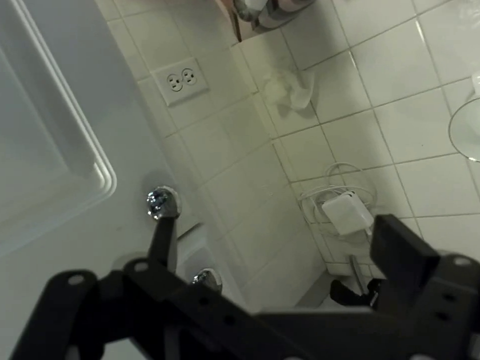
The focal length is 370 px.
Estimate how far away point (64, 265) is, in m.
0.250
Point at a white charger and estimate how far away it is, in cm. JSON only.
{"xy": [351, 218], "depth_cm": 74.9}
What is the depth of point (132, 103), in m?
0.301
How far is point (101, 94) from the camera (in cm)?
28.5
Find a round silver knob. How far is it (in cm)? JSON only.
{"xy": [164, 203], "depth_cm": 28.7}
